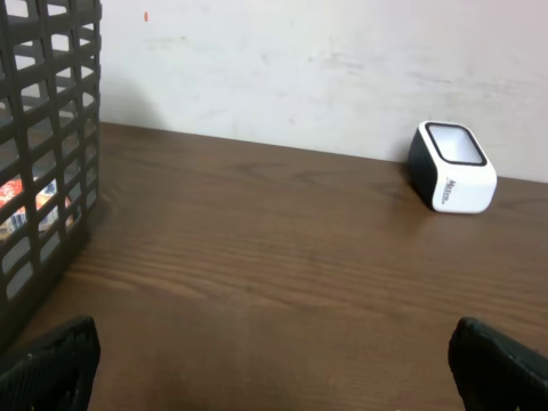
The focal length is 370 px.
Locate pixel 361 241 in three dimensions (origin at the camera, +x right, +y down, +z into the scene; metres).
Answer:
(0.099, 0.041, 0.421)

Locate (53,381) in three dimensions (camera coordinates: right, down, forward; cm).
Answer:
(-4.8, 3.8, 7.9)

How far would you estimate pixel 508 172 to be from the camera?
0.631 meters

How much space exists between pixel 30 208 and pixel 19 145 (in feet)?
0.148

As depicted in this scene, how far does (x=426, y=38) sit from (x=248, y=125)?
0.953 feet

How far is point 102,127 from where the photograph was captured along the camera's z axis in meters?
0.588

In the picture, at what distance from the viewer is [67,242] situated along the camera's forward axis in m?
0.305

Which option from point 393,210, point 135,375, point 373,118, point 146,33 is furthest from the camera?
point 373,118

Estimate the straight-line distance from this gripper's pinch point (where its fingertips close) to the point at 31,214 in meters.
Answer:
0.205

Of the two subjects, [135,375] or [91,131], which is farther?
[91,131]

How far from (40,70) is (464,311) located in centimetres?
38.5

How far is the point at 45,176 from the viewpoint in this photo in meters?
0.239

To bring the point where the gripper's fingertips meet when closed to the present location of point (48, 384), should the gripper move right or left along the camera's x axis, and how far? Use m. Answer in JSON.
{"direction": "left", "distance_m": 0.047}

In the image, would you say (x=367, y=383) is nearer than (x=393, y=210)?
Yes

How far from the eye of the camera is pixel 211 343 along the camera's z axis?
28.2 centimetres

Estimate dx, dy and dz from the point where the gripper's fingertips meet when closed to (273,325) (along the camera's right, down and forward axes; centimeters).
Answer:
(0.1, 6.5, 20.9)

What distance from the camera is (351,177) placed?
553 mm

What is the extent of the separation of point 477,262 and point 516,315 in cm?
7.7

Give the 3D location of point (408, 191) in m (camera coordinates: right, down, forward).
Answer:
(0.196, -0.021, 0.542)

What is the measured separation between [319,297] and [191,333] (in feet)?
0.390

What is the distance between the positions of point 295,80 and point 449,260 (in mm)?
336

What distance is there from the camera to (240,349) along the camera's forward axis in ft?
0.921

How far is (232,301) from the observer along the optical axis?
0.319 m

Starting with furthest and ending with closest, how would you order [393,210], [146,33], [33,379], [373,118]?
[373,118] > [146,33] > [393,210] > [33,379]

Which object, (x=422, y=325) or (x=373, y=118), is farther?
(x=373, y=118)

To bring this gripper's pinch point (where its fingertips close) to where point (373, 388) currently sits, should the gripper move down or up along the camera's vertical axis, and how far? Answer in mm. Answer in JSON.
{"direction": "down", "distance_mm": 100}

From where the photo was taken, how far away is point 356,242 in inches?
16.43
